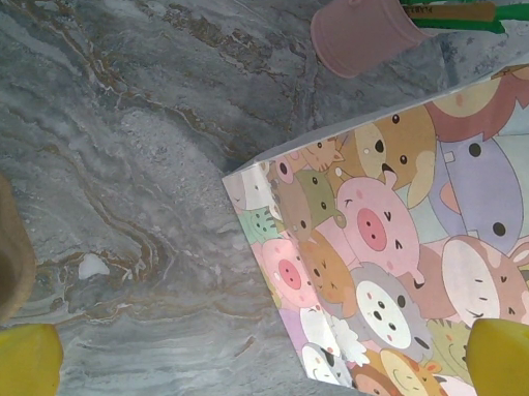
Operator: What left-right shift would put the TCP in line with the pink bucket near (364, 28) (mm)?
Robot: right 109 millimetres
Operator: To aim the TCP right at the pink bucket near (364, 28), is that up or down in the image?
Robot: up
